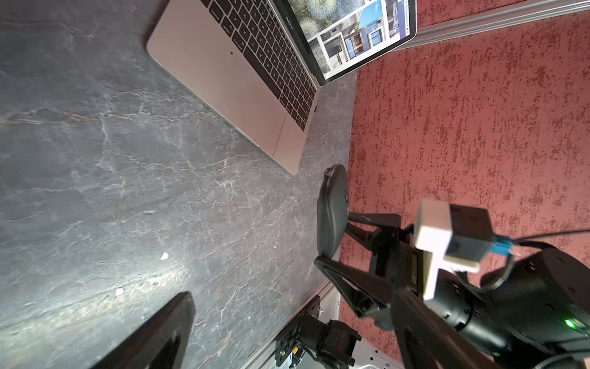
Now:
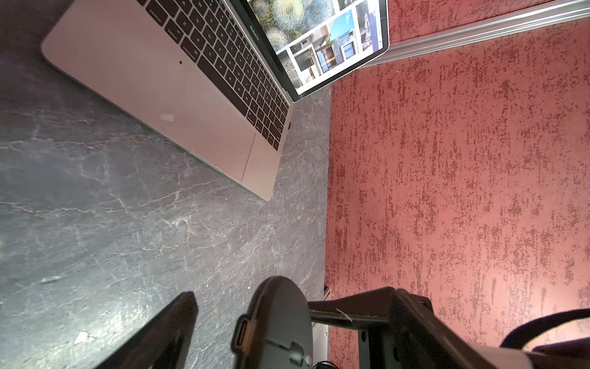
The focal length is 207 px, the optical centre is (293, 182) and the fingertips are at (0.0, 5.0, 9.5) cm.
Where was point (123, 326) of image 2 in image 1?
[189, 254]
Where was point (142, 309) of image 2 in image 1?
[200, 245]
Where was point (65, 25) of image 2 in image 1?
[160, 28]
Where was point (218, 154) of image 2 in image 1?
[256, 130]
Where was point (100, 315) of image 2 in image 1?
[175, 243]
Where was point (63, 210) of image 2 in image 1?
[155, 165]
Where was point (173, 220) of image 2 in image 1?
[222, 182]
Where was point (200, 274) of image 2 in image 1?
[239, 228]
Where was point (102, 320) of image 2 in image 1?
[176, 247]
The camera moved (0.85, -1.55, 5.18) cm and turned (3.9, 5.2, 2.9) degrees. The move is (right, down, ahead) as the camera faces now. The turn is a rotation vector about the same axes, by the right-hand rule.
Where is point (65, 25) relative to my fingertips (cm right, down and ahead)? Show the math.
Same point in image 1: (160, 28)
Lens distortion: small
Without the rotation = (160, 28) rotated by (-3.9, -5.2, -2.9) degrees = (131, 47)
Disparity in x = 131 − 65 = 66 px
Pixels from centre = 131 − 293 = -162 px
Depth = (focal length × move right − pixels from centre × move ahead) / disparity = (207 × 0.85 − (-162) × 5.18) / 66 = (175.95 − (-839.16)) / 66 = 1015.11 / 66 = 15.4 cm
Right of the camera ≈ -17.0 cm
Down from the camera ≈ -10.9 cm
From the fingertips = (right, down, depth) − fingertips = (-17.0, -10.9, 15.4) − (0.0, 5.0, 9.5) = (-17.0, -15.9, 5.9) cm
Between the fingers? no
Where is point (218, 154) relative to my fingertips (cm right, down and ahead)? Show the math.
Same point in image 1: (256, 130)
Lens distortion: small
Without the rotation = (256, 130) rotated by (-3.9, -5.2, -2.9) degrees = (235, 146)
Disparity in x = 235 − 218 = 17 px
Pixels from centre = 235 − 293 = -58 px
Depth = (focal length × move right − pixels from centre × move ahead) / disparity = (207 × 0.85 − (-58) × 5.18) / 17 = (175.95 − (-300.44)) / 17 = 476.39 / 17 = 28.0 cm
Right of the camera ≈ -10.1 cm
Down from the camera ≈ -3.5 cm
From the fingertips = (right, down, depth) − fingertips = (-10.1, -3.5, 28.0) − (0.0, 5.0, 9.5) = (-10.1, -8.5, 18.5) cm
Between the fingers? no
